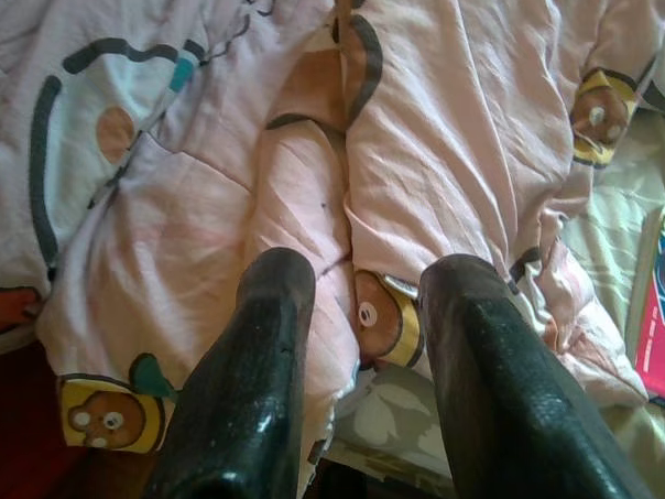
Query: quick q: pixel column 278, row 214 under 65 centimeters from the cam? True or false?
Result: true
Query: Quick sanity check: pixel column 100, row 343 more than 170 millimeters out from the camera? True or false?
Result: true
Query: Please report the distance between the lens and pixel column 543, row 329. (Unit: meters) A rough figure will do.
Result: about 0.31 meters
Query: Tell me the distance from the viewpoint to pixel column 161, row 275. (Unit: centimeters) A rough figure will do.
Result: about 30 centimeters
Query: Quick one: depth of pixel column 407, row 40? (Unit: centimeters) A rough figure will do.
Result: about 29 centimeters
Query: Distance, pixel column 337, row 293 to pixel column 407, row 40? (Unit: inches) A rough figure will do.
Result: about 7 inches
